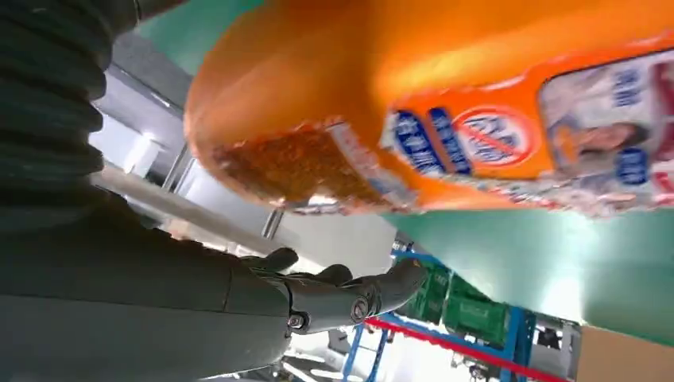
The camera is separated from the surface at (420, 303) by 9.0 ft.
